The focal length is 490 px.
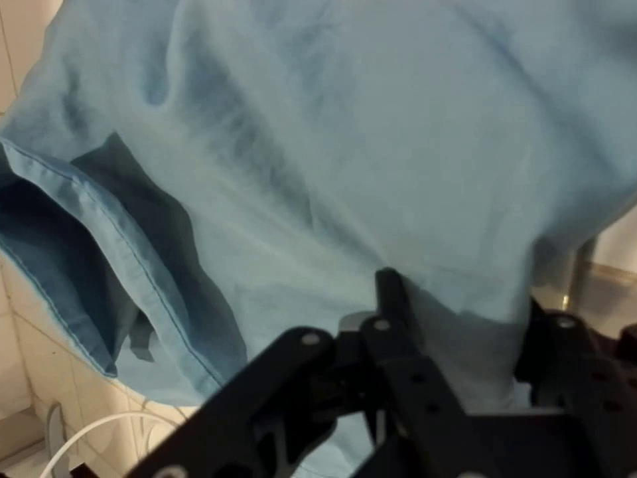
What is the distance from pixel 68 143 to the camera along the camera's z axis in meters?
0.234

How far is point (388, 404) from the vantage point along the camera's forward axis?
9.7 centimetres

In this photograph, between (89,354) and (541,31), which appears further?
(89,354)

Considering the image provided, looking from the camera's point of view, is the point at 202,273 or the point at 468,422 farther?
the point at 202,273

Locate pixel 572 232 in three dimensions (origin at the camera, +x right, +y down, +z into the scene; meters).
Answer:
(0.063, -0.002, 0.117)

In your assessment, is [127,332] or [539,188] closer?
[539,188]

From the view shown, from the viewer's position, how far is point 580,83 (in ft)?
0.370

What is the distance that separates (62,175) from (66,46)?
0.218 ft

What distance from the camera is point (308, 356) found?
0.111 m

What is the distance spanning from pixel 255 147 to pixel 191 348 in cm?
8.8

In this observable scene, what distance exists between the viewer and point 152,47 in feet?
0.656

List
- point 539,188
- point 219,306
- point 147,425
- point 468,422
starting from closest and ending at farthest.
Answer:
1. point 468,422
2. point 539,188
3. point 219,306
4. point 147,425

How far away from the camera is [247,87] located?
0.590 feet

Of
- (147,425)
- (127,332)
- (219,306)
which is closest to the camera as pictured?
(219,306)

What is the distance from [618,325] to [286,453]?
0.106 meters

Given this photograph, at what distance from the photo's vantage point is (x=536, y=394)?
0.123 meters

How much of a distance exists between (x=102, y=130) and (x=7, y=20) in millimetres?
248

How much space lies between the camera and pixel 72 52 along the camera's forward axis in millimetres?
223

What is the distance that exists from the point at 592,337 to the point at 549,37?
0.245 ft

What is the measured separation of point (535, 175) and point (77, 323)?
19.6cm

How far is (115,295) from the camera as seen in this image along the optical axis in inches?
9.49

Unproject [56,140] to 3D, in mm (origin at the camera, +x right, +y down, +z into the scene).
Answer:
(-119, -45, 233)

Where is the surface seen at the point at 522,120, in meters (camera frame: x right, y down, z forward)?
(0.051, -0.029, 0.118)
